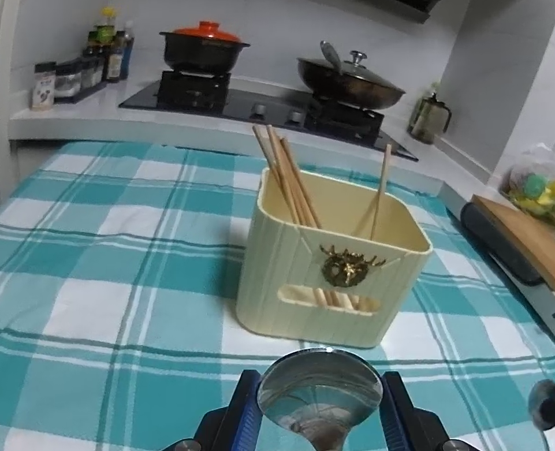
the point at column 520, row 274 camera range ... 507 millimeters
farther item, the point at column 202, row 37 vs the point at column 291, row 408 ... the point at column 202, row 37
closest to lens, the point at column 249, row 71 or the point at column 285, row 416 ... the point at column 285, row 416
deeper object, the point at column 411, row 228 vs the point at column 51, row 403 ... the point at column 411, row 228
Euclidean the point at column 291, row 408–the point at column 51, row 403 ... 234 millimeters
distance between the point at column 202, row 37 and the point at column 249, row 71 ... 401 millimeters
measured distance the point at column 520, row 274 to the point at column 285, row 416 ... 587 millimeters
